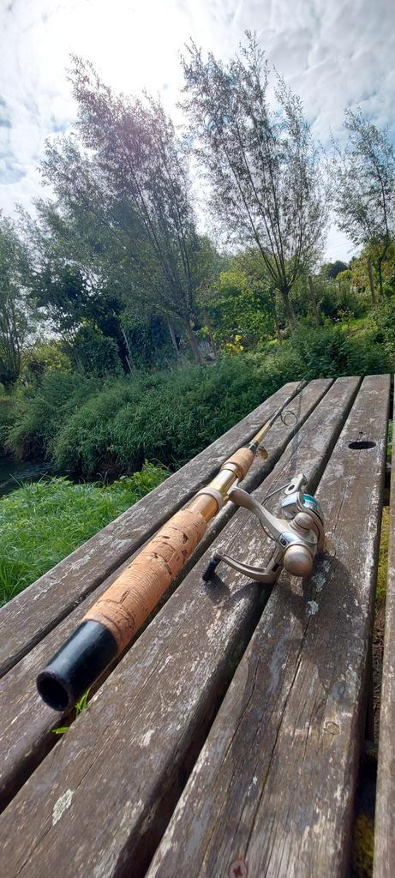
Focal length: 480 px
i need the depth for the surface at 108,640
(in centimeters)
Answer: 25.7 cm
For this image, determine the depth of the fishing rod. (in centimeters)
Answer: 32.5 cm
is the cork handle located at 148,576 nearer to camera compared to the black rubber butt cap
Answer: No
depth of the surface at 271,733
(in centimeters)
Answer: 27.7 cm
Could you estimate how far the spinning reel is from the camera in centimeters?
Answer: 36.6 cm
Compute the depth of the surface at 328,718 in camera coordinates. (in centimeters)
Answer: 28.0 cm
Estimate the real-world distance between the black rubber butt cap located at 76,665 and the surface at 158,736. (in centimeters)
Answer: 8.5 cm
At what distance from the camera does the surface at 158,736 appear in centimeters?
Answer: 28.3 cm
